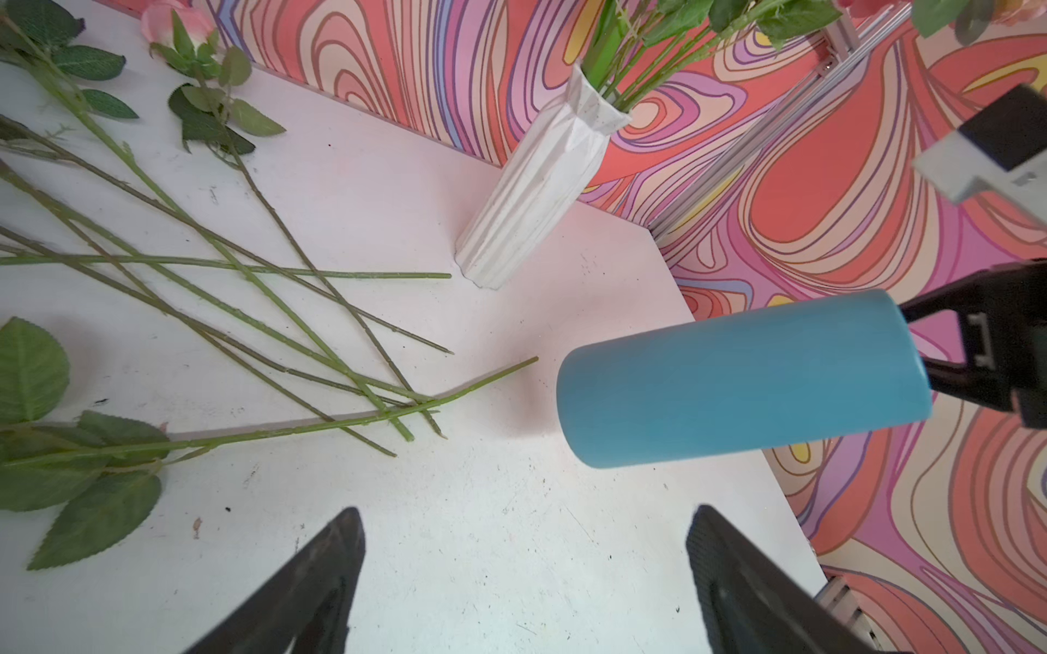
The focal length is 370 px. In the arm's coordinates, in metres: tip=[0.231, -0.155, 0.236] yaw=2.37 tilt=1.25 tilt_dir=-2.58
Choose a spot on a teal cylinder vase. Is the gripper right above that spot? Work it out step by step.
Teal cylinder vase: at (805, 371)
Spot straight below the gripper: (324, 603)
Offset right in the image ≈ 0.172 m
Offset up in the image ≈ 0.091 m
Image right, in the arm's axes = (cos(yaw), sin(yaw)) = (cos(2.37), sin(2.37)) = (-0.717, 0.697)
Image up, in the arm's axes = (-sin(yaw), cos(yaw)) = (-0.697, -0.717)
Move = offset right * image right + offset up * image up = 0.172 * (-0.717, 0.697) + 0.091 * (-0.697, -0.717) = (-0.187, 0.055) m
Target = tip + move = (0.231, -0.155) + (-0.187, 0.055) = (0.044, -0.100) m
Distance to move = sqrt((-0.187)^2 + 0.055^2) = 0.195 m
Lined up (within 0.02 m)? 0.195 >= 0.02, so no
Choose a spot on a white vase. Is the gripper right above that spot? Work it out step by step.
White vase: at (550, 169)
Spot straight below the gripper: (324, 603)
Offset right in the image ≈ 0.063 m
Offset up in the image ≈ 0.305 m
Image right, in the arm's axes = (cos(yaw), sin(yaw)) = (cos(2.37), sin(2.37)) = (-0.717, 0.697)
Image up, in the arm's axes = (-sin(yaw), cos(yaw)) = (-0.697, -0.717)
Move = offset right * image right + offset up * image up = 0.063 * (-0.717, 0.697) + 0.305 * (-0.697, -0.717) = (-0.258, -0.175) m
Target = tip + move = (0.231, -0.155) + (-0.258, -0.175) = (-0.027, -0.330) m
Distance to move = sqrt((-0.258)^2 + (-0.175)^2) = 0.312 m
Lined up (within 0.02 m)? 0.312 >= 0.02, so no
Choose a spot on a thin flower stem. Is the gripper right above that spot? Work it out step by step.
Thin flower stem: at (114, 450)
Spot straight below the gripper: (324, 603)
Offset right in the image ≈ -0.132 m
Offset up in the image ≈ 0.058 m
Image right, in the arm's axes = (cos(yaw), sin(yaw)) = (cos(2.37), sin(2.37)) = (-0.717, 0.697)
Image up, in the arm's axes = (-sin(yaw), cos(yaw)) = (-0.697, -0.717)
Move = offset right * image right + offset up * image up = -0.132 * (-0.717, 0.697) + 0.058 * (-0.697, -0.717) = (0.054, -0.134) m
Target = tip + move = (0.231, -0.155) + (0.054, -0.134) = (0.285, -0.289) m
Distance to move = sqrt(0.054^2 + (-0.134)^2) = 0.144 m
Lined up (within 0.02 m)? 0.144 >= 0.02, so no
